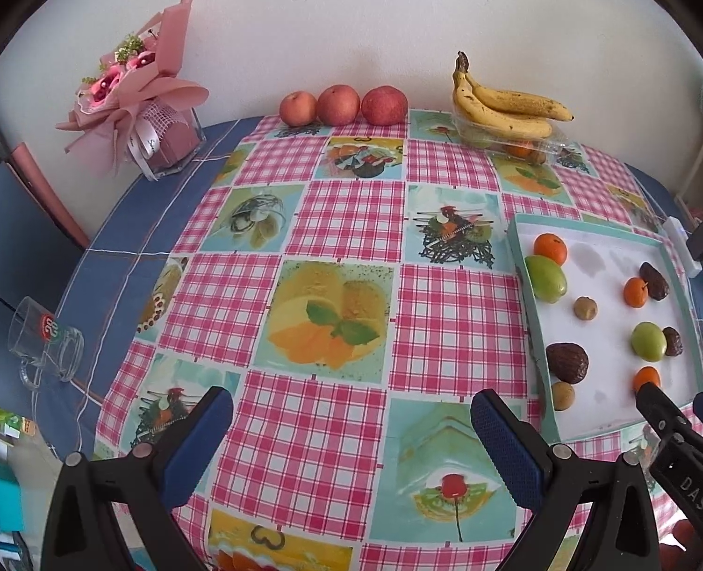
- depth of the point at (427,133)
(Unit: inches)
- 16.2 in
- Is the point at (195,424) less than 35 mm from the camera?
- no
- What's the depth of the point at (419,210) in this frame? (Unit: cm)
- 31.3 cm
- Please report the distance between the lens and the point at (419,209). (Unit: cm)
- 31.5 cm
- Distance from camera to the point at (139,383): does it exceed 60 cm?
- no
